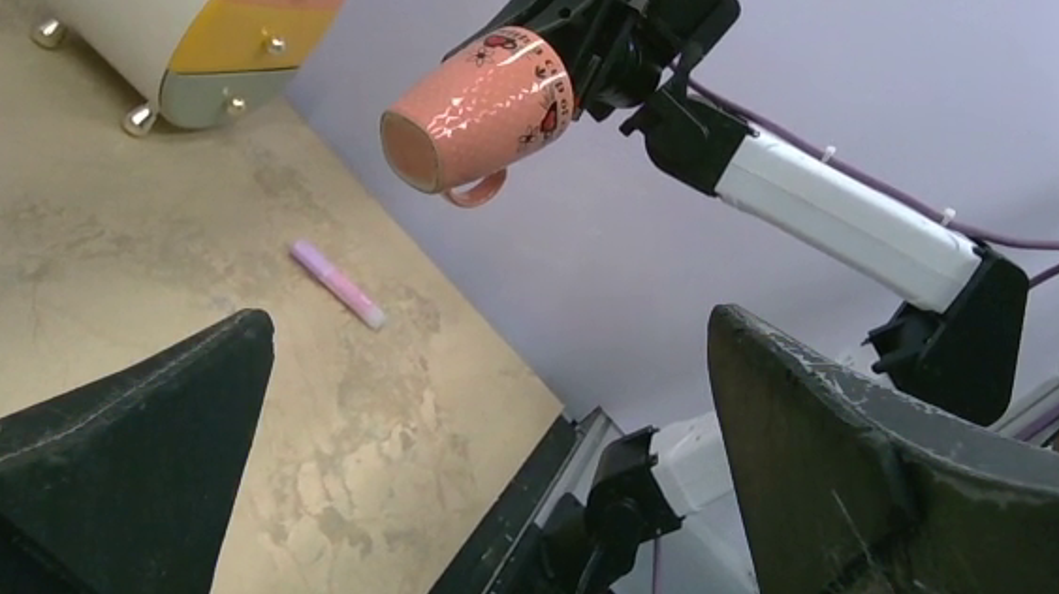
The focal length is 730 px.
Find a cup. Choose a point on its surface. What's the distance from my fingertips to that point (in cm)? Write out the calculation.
Where the fingertips would meet: pixel (488, 321), depth ≈ 14.8 cm
Cup: pixel (495, 102), depth ≈ 35.9 cm
Forward = object depth - fingertip depth = 35.9 - 14.8 = 21.1 cm
Right of the fingertips ≈ -0.8 cm
Down from the fingertips ≈ -7.2 cm
Distance = sqrt(forward^2 + right^2 + down^2) = sqrt(21.1^2 + (-0.8)^2 + (-7.2)^2) = 22.3 cm
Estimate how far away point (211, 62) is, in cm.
67.8
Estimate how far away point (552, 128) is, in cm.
38.6
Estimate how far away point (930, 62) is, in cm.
76.2
